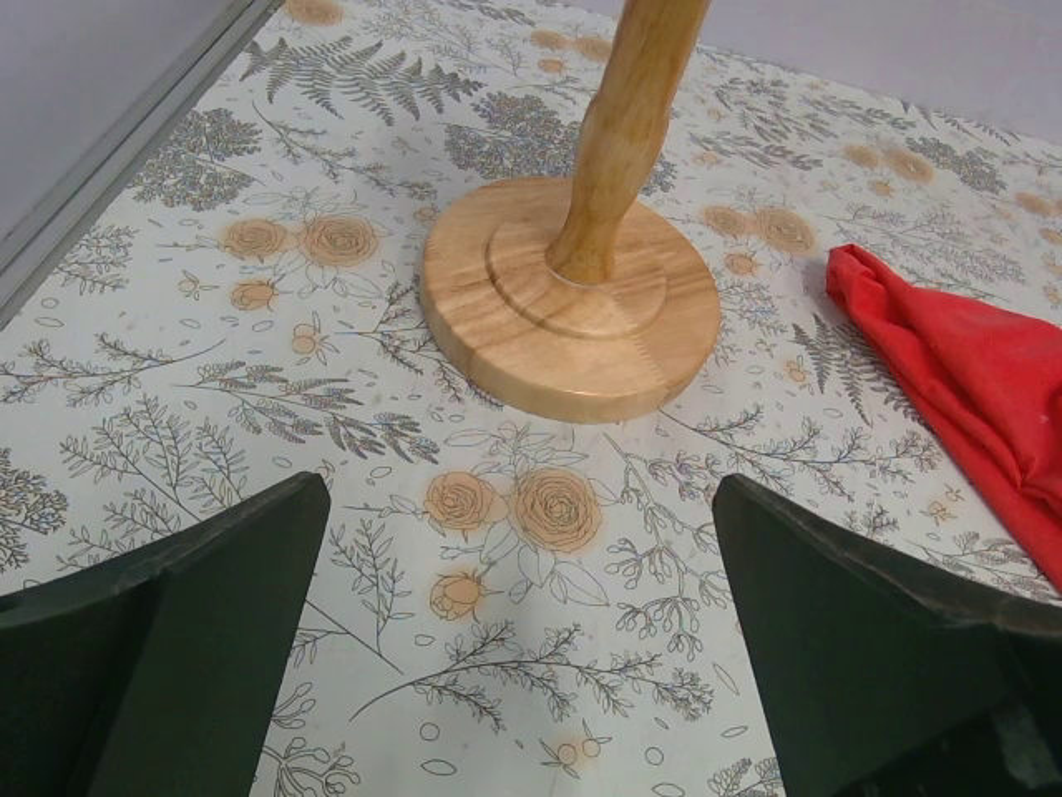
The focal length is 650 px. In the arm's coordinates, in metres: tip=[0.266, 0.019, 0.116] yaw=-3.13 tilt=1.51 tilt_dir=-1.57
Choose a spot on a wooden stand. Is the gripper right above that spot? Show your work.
Wooden stand: at (566, 298)
Going straight down, the gripper lands at: (470, 632)
Error right in the image ≈ 0.034 m
Error up in the image ≈ 0.148 m
Image right, in the arm's axes = (cos(yaw), sin(yaw)) = (cos(-3.13), sin(-3.13)) = (-1.000, -0.012)
Image up, in the arm's axes = (-sin(yaw), cos(yaw)) = (0.012, -1.000)
Move = error right * image right + error up * image up = 0.034 * (-1.000, -0.012) + 0.148 * (0.012, -1.000) = (-0.032, -0.148) m
New position = tip + move = (0.266, 0.019) + (-0.032, -0.148) = (0.234, -0.129) m
Distance to move = sqrt((-0.032)^2 + (-0.148)^2) = 0.151 m
Lined up (within 0.02 m)? 0.151 >= 0.02, so no
